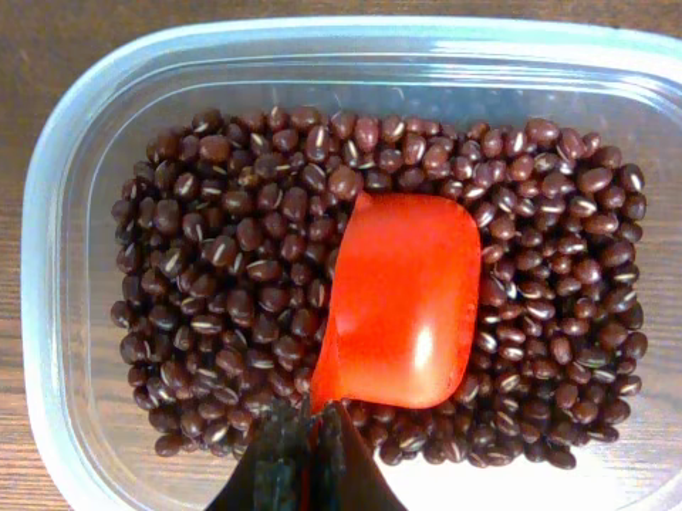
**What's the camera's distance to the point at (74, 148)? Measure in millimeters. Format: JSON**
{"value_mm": 91}

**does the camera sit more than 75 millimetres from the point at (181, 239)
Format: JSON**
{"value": true}

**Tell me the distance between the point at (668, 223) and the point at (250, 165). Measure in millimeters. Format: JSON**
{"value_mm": 155}

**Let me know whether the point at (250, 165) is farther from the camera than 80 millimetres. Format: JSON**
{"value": true}

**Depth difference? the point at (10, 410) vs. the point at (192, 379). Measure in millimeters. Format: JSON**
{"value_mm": 52}

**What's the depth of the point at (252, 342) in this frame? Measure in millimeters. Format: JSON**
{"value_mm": 114}

